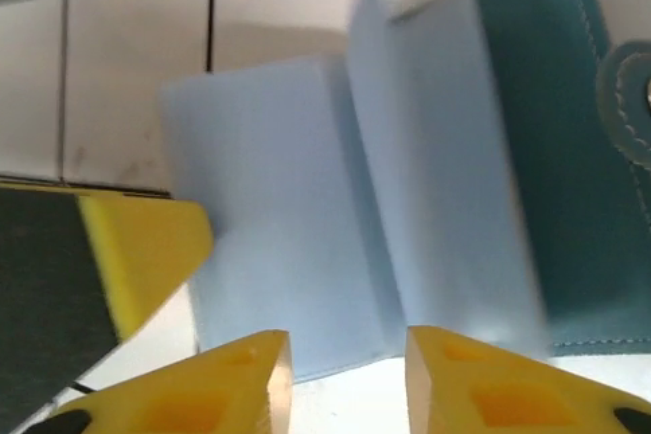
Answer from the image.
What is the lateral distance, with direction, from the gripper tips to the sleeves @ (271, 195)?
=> Probably 2.3 cm to the left.
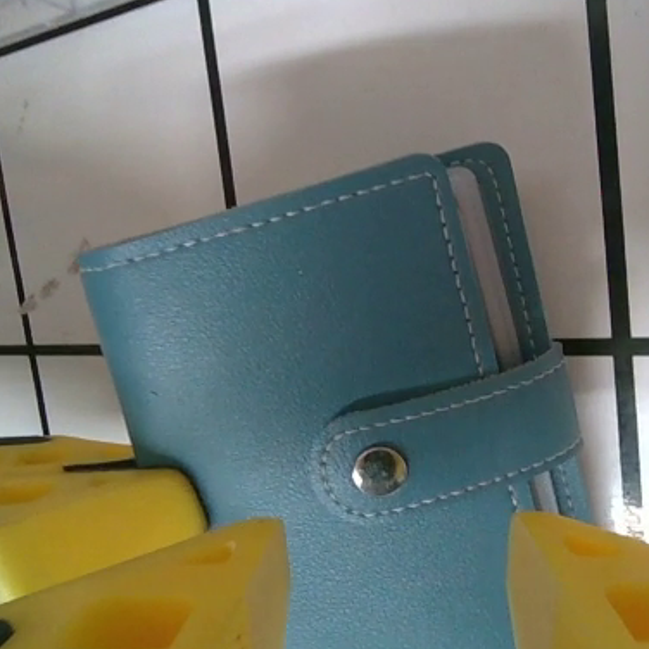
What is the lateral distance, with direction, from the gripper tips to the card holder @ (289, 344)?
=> Probably 1.9 cm to the left.
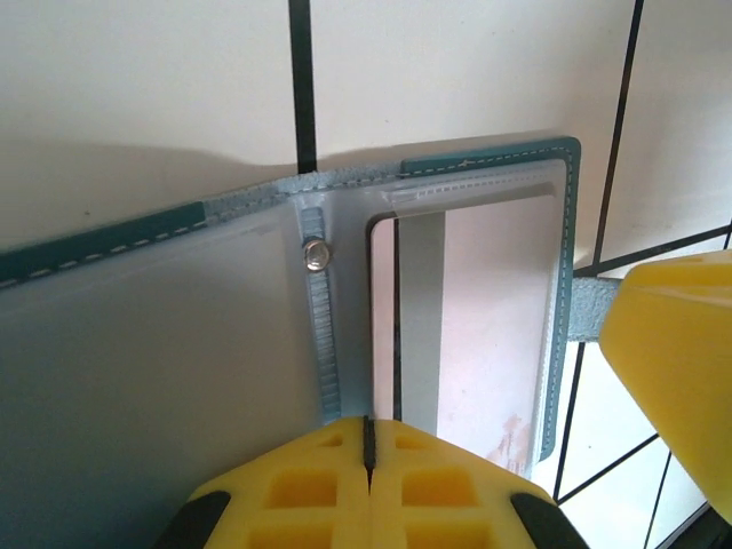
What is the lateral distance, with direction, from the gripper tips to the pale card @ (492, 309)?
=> Probably 2.9 cm to the right.
